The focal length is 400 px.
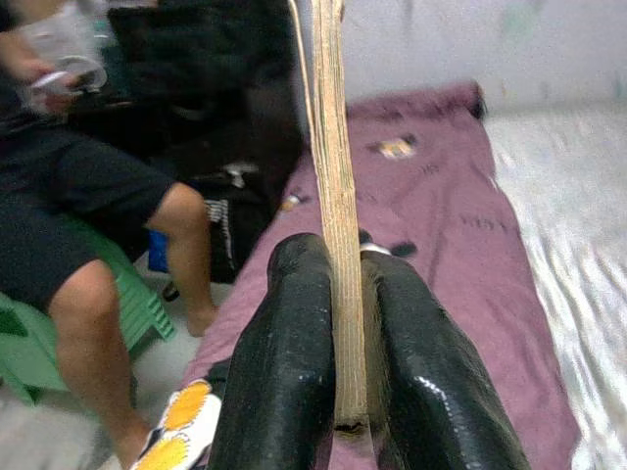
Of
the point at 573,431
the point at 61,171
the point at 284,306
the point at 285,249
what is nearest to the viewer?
the point at 284,306

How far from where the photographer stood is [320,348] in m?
0.06

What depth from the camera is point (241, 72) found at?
39.82 inches

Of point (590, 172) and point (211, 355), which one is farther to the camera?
point (590, 172)

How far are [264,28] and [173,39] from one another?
22.3 centimetres

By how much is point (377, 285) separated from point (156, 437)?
0.53 m

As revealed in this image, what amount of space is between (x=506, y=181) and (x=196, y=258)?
77.4cm

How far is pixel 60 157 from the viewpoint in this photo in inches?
34.22

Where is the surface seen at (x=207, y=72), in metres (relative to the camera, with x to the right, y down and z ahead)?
(-0.276, -0.411, 1.015)

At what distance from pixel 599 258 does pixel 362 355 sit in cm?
71.9

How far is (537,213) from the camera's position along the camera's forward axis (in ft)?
2.55

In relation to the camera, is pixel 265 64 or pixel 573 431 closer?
pixel 573 431

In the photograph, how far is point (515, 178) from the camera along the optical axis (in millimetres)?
909

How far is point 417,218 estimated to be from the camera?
0.78 metres

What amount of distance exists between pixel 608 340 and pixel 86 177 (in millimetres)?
988

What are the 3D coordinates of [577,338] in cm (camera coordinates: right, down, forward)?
(34.2, 13.6, 52.1)

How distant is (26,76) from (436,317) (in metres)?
1.13

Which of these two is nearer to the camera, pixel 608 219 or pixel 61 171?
pixel 608 219

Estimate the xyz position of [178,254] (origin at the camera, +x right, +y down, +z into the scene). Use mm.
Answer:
(-348, 50, 1016)

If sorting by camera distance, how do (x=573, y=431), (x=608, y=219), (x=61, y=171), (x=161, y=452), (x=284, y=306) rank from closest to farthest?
(x=284, y=306)
(x=573, y=431)
(x=161, y=452)
(x=608, y=219)
(x=61, y=171)

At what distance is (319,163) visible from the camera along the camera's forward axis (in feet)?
0.35

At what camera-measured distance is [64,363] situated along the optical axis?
2.406ft

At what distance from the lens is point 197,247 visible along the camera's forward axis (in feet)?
3.36
